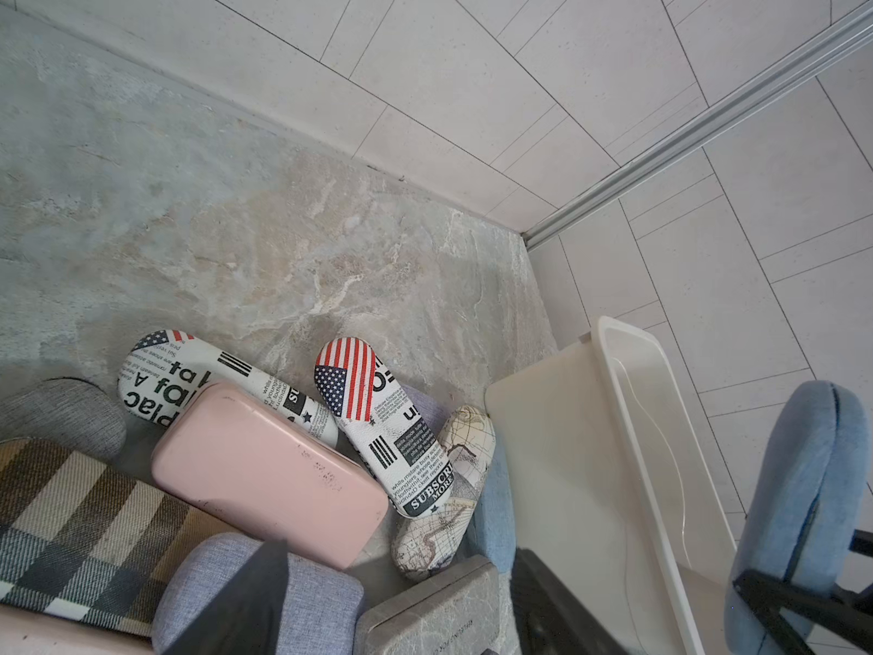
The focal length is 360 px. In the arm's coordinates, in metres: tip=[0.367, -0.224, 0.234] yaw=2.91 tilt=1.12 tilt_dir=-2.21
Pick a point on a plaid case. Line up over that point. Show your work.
Plaid case: pixel (45, 533)
Spot straight below the gripper: (226, 555)
Error right in the picture ≈ -0.078 m
Error up in the picture ≈ 0.008 m
Picture right, in the arm's axes = (cos(yaw), sin(yaw)) = (cos(2.91), sin(2.91)) = (-0.973, 0.230)
Picture up, in the arm's axes = (-sin(yaw), cos(yaw)) = (-0.230, -0.973)
Move = error right × picture right + error up × picture up = -0.078 × (-0.973, 0.230) + 0.008 × (-0.230, -0.973) = (0.074, -0.026) m
Target = tip + move = (0.367, -0.224) + (0.074, -0.026) = (0.441, -0.250) m
Length of the move = √(0.074² + (-0.026)²) = 0.078 m
Already lined up (within 0.02 m)? 0.078 ≥ 0.02, so no
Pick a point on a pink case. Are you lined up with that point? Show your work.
Pink case: pixel (234, 460)
Spot straight below the gripper: (226, 555)
Error right in the picture ≈ -0.002 m
Error up in the picture ≈ 0.050 m
Picture right, in the arm's axes = (cos(yaw), sin(yaw)) = (cos(2.91), sin(2.91)) = (-0.973, 0.230)
Picture up, in the arm's axes = (-sin(yaw), cos(yaw)) = (-0.230, -0.973)
Move = error right × picture right + error up × picture up = -0.002 × (-0.973, 0.230) + 0.050 × (-0.230, -0.973) = (-0.010, -0.049) m
Target = tip + move = (0.367, -0.224) + (-0.010, -0.049) = (0.357, -0.273) m
Length of the move = √((-0.010)² + (-0.049)²) = 0.050 m
Lined up (within 0.02 m)? 0.050 ≥ 0.02, so no
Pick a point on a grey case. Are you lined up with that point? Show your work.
Grey case: pixel (441, 619)
Spot straight below the gripper: (226, 555)
Error right in the picture ≈ 0.171 m
Error up in the picture ≈ -0.041 m
Picture right, in the arm's axes = (cos(yaw), sin(yaw)) = (cos(2.91), sin(2.91)) = (-0.973, 0.230)
Picture up, in the arm's axes = (-sin(yaw), cos(yaw)) = (-0.230, -0.973)
Move = error right × picture right + error up × picture up = 0.171 × (-0.973, 0.230) + (-0.041) × (-0.230, -0.973) = (-0.157, 0.079) m
Target = tip + move = (0.367, -0.224) + (-0.157, 0.079) = (0.210, -0.145) m
Length of the move = √((-0.157)² + 0.079²) = 0.176 m
Lined up (within 0.02 m)? 0.176 ≥ 0.02, so no
